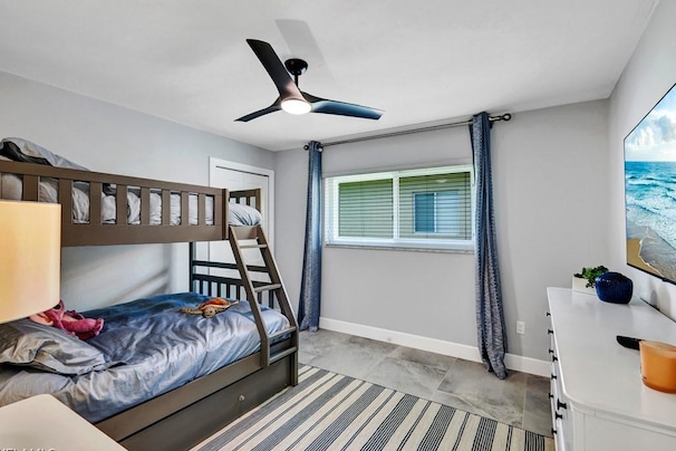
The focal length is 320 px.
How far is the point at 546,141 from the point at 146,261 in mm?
3699

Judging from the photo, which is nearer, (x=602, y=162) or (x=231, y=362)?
(x=231, y=362)

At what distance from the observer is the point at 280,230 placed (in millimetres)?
4227

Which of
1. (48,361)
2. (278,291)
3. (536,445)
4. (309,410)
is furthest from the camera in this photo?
(278,291)

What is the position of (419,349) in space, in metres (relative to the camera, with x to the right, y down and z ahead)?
(0.84, 1.28, 3.24)

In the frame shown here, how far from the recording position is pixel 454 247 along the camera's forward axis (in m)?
3.14

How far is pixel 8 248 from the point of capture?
0.62m

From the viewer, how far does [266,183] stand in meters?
4.17

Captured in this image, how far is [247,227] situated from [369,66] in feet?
4.82

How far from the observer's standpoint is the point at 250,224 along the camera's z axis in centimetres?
259

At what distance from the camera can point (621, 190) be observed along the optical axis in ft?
6.77

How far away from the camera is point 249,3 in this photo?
1478mm

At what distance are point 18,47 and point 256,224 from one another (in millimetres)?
1751

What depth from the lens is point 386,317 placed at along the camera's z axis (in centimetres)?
347

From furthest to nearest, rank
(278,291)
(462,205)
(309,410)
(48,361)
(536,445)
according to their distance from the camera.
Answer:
1. (462,205)
2. (278,291)
3. (309,410)
4. (536,445)
5. (48,361)

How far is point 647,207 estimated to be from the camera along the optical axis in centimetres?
150

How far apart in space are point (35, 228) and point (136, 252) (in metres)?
2.52

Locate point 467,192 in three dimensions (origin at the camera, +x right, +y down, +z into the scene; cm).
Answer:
(127, -32, 311)

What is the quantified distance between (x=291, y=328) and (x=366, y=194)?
6.05ft

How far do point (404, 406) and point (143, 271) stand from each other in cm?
252

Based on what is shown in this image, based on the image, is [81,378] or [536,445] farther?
[536,445]

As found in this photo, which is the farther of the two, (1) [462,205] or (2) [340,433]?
(1) [462,205]

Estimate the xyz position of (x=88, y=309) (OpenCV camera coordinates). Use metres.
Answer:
(-2.00, 0.68, 2.53)
